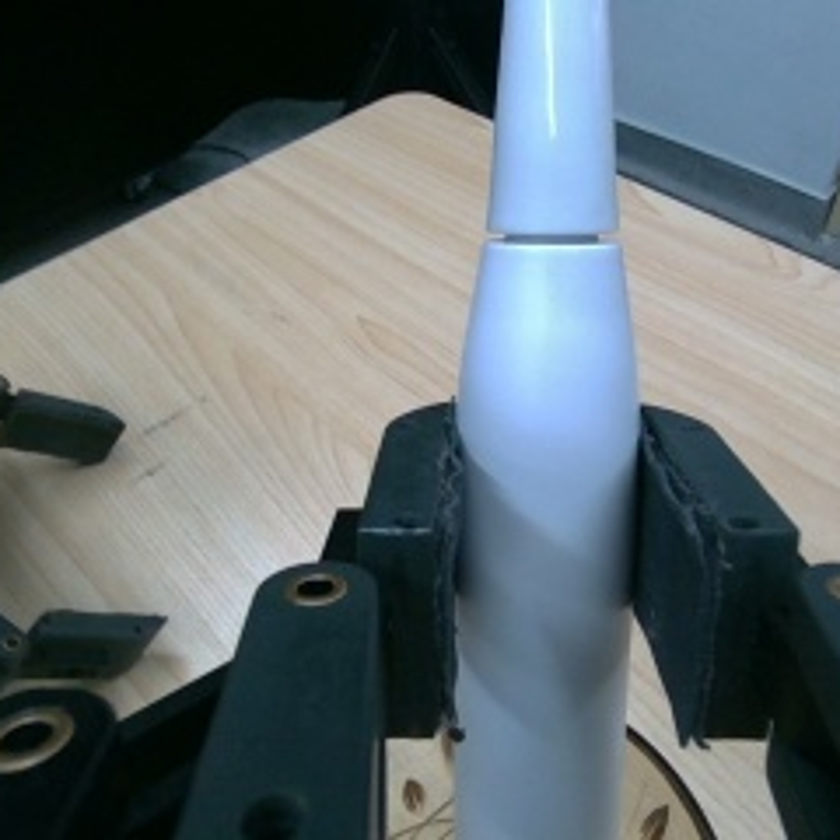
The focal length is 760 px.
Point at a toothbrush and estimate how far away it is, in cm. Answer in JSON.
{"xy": [547, 379], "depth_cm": 8.8}
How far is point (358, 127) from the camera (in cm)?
47.3
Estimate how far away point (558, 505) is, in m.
0.09
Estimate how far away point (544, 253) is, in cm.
8.8
